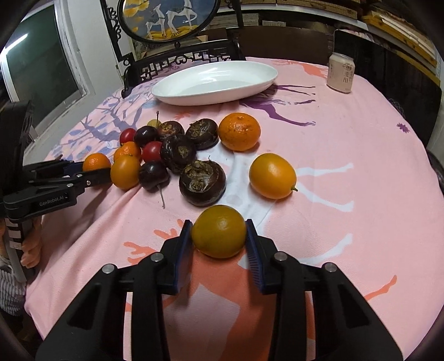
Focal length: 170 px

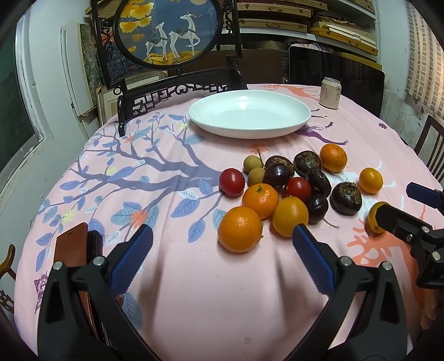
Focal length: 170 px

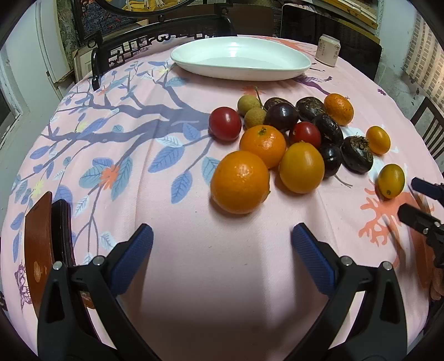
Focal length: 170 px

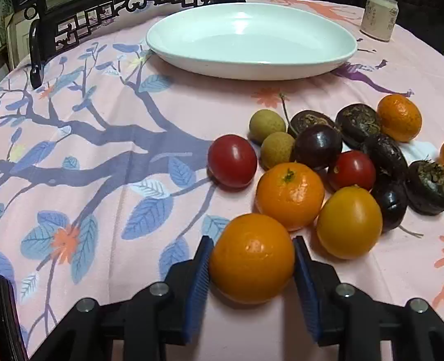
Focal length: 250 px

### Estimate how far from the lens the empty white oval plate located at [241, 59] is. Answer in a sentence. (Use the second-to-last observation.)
The distance between the camera and the empty white oval plate located at [241, 59] comes out to 10.8 inches.

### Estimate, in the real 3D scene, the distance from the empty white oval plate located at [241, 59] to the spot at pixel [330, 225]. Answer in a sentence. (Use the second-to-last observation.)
The segment joining the empty white oval plate located at [241, 59] and the spot at pixel [330, 225] has a length of 12.4 inches.

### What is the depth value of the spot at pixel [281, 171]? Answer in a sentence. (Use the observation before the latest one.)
From the lens, the spot at pixel [281, 171] is about 4.8 inches away.

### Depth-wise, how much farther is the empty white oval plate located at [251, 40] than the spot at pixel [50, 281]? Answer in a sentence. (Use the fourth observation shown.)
Seen from the camera, the empty white oval plate located at [251, 40] lies further off than the spot at pixel [50, 281] by about 6.9 inches.

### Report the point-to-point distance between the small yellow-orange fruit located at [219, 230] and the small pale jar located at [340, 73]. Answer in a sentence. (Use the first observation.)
Between the small yellow-orange fruit located at [219, 230] and the small pale jar located at [340, 73], the distance is 15.7 inches.

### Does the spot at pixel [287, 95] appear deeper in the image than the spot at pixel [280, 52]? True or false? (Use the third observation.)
false

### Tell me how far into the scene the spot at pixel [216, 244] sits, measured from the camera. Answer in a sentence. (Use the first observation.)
In camera coordinates, the spot at pixel [216, 244] has a depth of 3.9 inches.

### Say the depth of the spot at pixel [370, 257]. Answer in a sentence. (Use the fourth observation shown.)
From the lens, the spot at pixel [370, 257] is about 4.8 inches away.

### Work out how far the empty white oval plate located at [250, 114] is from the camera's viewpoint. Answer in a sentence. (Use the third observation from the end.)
The empty white oval plate located at [250, 114] is at a depth of 14.2 inches.

